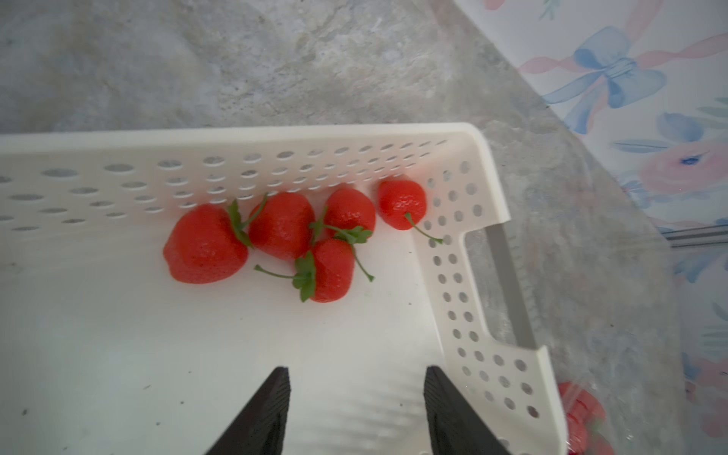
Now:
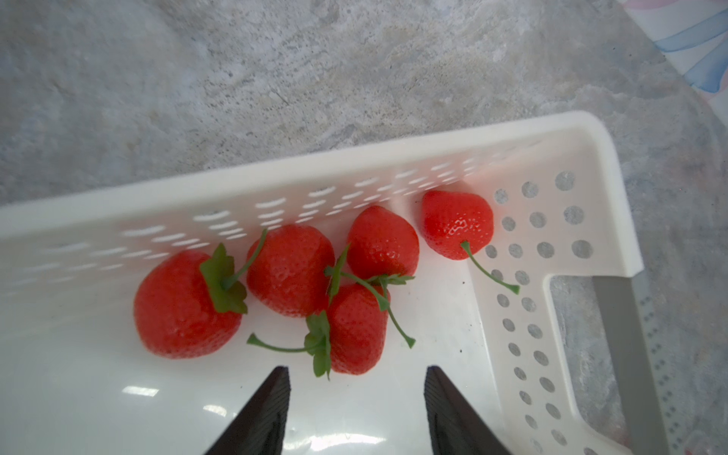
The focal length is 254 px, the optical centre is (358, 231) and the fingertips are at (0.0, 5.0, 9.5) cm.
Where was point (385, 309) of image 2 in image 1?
[352, 255]
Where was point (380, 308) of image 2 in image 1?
[348, 253]
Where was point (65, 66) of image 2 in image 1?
[113, 71]
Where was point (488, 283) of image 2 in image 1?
[427, 248]
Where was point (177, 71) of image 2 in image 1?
[197, 83]
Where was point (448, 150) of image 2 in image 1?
[386, 135]
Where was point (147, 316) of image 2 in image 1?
[184, 241]
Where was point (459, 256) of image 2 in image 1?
[405, 227]
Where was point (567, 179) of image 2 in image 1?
[465, 166]
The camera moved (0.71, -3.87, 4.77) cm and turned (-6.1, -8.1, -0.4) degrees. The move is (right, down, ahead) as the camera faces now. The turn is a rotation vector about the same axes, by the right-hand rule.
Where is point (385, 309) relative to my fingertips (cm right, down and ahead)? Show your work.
Match in image 1: (352, 255)
Lens distortion: small
Corrected for the turn = (352, 255) rotated by (6.1, 8.1, 0.4) degrees = (388, 228)
Shift in y = 228 - 309 = -81 px
Pixels from centre = 228 - 231 = -3 px
Depth = (focal length × move down - pixels from centre × move ahead) / shift = (254 × (-3.87) - (-3) × 4.77) / (-81) = (-982.98 - (-14.31)) / (-81) = -968.67 / (-81) = 12.0 cm
Right of the camera ≈ 1.3 cm
Down from the camera ≈ 3.4 cm
Offset = (right, down, depth) - fingertips = (1.3, 3.4, 12.0) - (0.0, 5.0, 9.5) = (1.3, -1.6, 2.5) cm
Is that point where the fingertips would close? no
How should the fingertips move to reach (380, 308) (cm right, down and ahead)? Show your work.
Match in image 1: (348, 253)
Lens distortion: small
Corrected for the turn = (348, 253) rotated by (6.1, 8.1, 0.4) degrees = (384, 226)
Shift in y = 226 - 308 = -82 px
Pixels from centre = 226 - 231 = -5 px
Depth = (focal length × move down - pixels from centre × move ahead) / shift = (254 × (-3.87) - (-5) × 4.77) / (-82) = (-982.98 - (-23.85)) / (-82) = -959.13 / (-82) = 11.7 cm
Right of the camera ≈ 1.0 cm
Down from the camera ≈ 3.3 cm
Offset = (right, down, depth) - fingertips = (1.0, 3.3, 11.7) - (0.0, 5.0, 9.5) = (1.0, -1.7, 2.2) cm
Is that point where the fingertips would close? no
